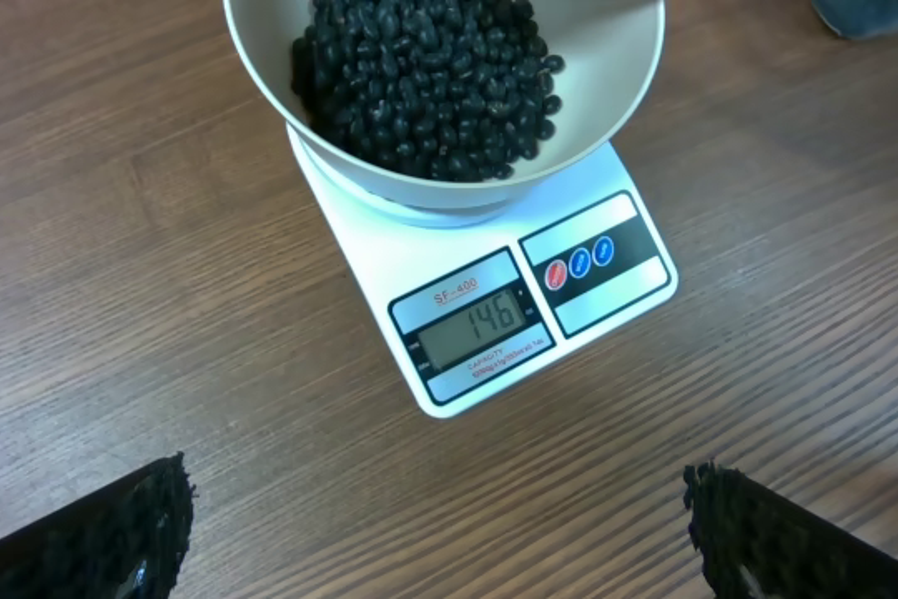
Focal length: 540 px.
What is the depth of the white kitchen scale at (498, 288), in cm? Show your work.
Physical size ≈ 15.0 cm
Edges: (358, 278), (613, 151)
Size in the image = sqrt((613 - 358)^2 + (278 - 151)^2) = 285 px
Depth = focal length * physical size / size in the image = 540 * 15.0 / 285 = 28.4 cm
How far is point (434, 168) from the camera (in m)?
0.24
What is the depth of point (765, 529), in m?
0.08
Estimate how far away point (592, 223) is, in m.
0.28
